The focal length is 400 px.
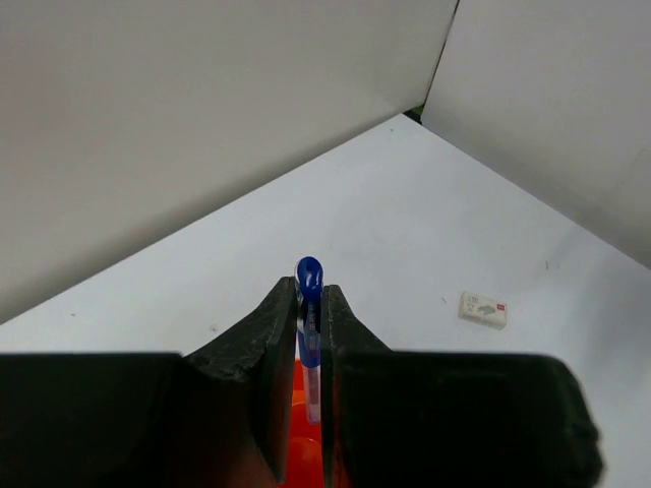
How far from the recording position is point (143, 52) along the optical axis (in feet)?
1.15

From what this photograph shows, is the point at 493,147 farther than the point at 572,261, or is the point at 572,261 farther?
the point at 493,147

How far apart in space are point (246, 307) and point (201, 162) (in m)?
0.19

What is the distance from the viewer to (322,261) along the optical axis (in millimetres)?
513

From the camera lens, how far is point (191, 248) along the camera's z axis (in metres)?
0.50

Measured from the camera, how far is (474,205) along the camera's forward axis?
619 millimetres

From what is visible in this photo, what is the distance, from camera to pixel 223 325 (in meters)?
0.44

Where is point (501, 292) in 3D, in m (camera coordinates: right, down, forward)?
(0.230, 0.058, 0.519)

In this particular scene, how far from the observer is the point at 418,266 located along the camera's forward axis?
1.732 feet

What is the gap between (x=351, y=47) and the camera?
548mm

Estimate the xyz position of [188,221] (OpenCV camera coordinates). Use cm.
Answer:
(-18.7, -3.6, 54.5)

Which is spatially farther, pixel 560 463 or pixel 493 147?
pixel 493 147

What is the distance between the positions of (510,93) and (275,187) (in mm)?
422

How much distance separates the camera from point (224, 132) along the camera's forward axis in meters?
0.48

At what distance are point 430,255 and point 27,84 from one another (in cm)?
46.3

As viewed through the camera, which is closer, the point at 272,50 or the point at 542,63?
the point at 272,50

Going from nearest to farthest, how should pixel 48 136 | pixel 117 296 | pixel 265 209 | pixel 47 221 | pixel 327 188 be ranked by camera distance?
pixel 48 136 < pixel 47 221 < pixel 117 296 < pixel 265 209 < pixel 327 188

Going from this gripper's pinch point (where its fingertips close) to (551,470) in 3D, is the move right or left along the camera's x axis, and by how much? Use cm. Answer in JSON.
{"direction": "right", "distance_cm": 2.2}

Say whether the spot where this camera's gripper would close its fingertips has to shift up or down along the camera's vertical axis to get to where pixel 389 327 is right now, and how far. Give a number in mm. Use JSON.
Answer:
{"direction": "down", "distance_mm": 77}

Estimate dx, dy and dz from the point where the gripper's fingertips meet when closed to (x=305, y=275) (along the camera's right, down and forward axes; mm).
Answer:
(-1, -7, -12)

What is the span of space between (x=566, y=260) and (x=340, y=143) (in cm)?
39.4

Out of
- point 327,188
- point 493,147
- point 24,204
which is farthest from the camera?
point 493,147

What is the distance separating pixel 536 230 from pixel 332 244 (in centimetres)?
31.9

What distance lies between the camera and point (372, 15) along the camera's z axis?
0.54 m

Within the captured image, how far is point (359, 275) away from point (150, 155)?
0.28 metres

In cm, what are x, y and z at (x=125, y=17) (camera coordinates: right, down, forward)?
(-16.4, -18.8, 32.3)

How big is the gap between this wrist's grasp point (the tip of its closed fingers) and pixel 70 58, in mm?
306
